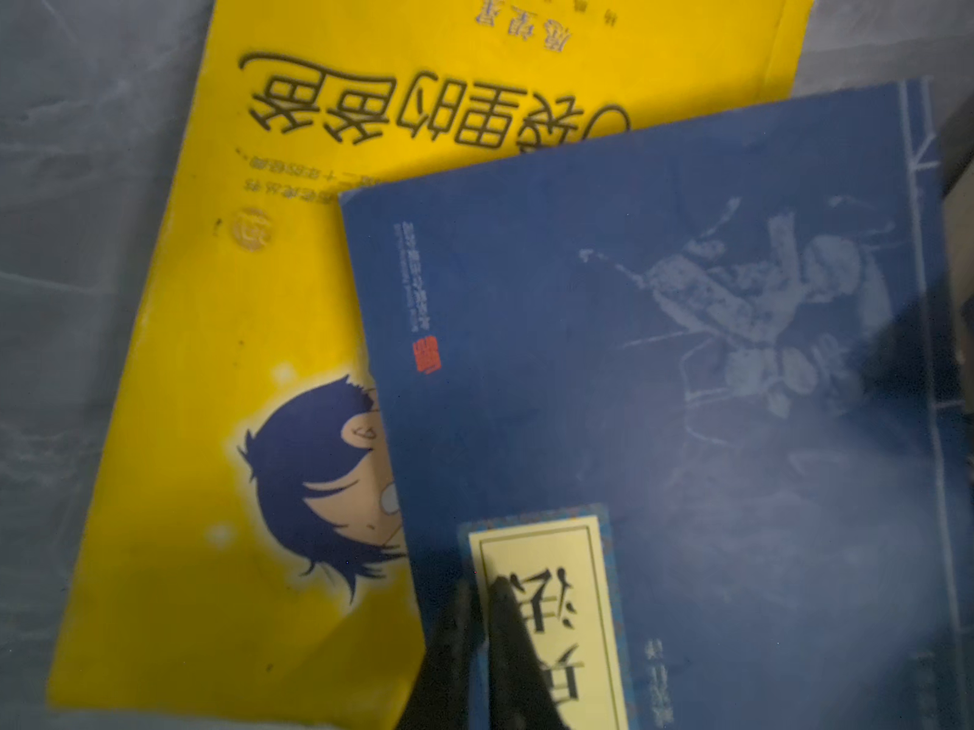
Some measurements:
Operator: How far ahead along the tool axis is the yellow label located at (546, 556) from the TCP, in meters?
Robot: 0.006 m
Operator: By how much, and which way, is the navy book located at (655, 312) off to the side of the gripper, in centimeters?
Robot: 4.0 cm right
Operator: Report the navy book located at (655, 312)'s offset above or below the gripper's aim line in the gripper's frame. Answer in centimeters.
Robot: 5.7 cm up
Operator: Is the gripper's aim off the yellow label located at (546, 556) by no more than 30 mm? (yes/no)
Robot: yes
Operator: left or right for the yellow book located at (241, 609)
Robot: left
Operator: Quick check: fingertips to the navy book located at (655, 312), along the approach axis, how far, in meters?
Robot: 0.027 m
